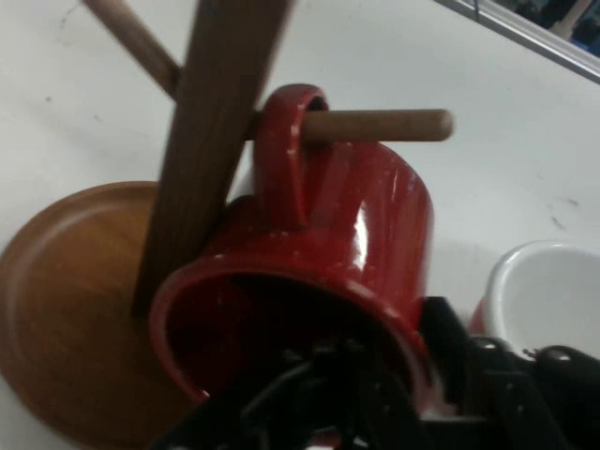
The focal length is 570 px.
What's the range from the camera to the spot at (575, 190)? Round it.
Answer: The camera is 53 centimeters from the spot at (575, 190).
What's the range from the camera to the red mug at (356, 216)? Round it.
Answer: The camera is 18 centimeters from the red mug at (356, 216).
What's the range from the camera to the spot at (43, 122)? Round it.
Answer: The camera is 36 centimeters from the spot at (43, 122).
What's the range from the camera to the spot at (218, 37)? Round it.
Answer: The camera is 16 centimeters from the spot at (218, 37).
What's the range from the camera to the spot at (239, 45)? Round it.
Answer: The camera is 16 centimeters from the spot at (239, 45).
